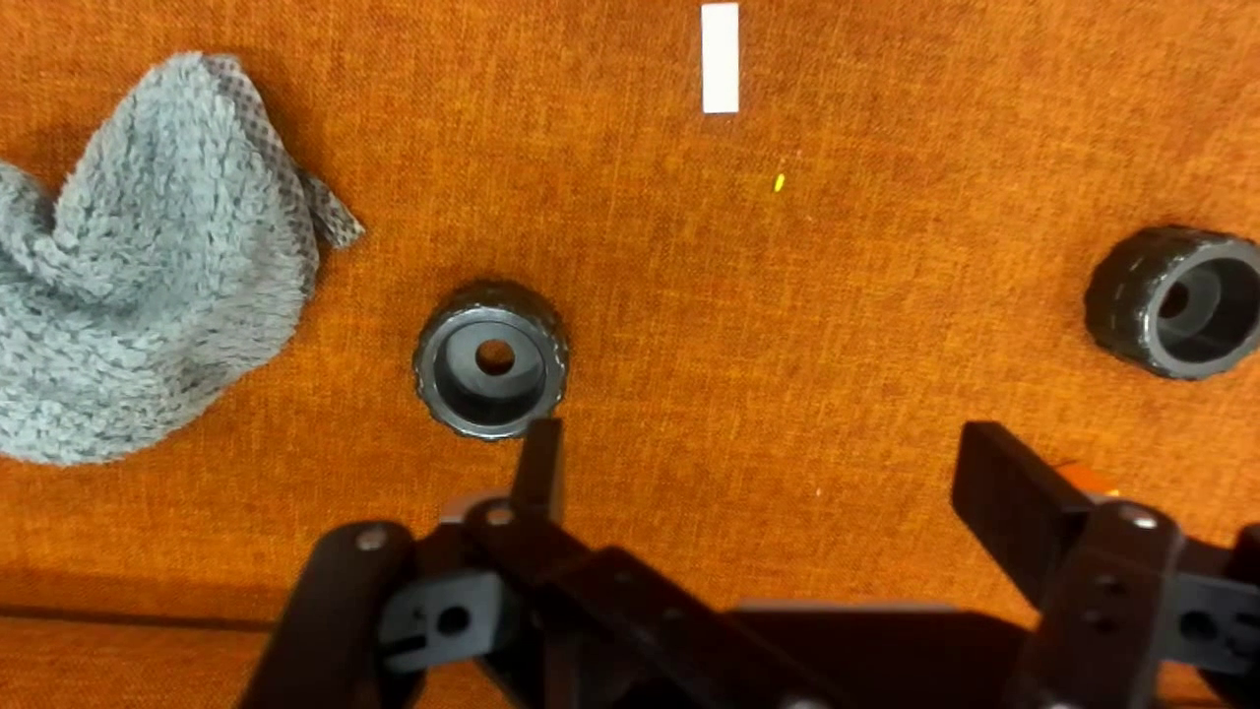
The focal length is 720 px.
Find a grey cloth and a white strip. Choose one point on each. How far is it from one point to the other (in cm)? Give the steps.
Grey cloth: pixel (159, 267), depth ≈ 23.2 cm
White strip: pixel (720, 95), depth ≈ 27.6 cm
Offset in the image plane ≈ 19.9 cm
Depth offset = 27.6 − 23.2 = 4.4 cm
Total distance = √(offset in the image plane² + depth offset²) = √(19.9² + 4.4²) = 20.4 cm
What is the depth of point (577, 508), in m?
0.33
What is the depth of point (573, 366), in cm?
30.6
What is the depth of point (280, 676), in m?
0.08
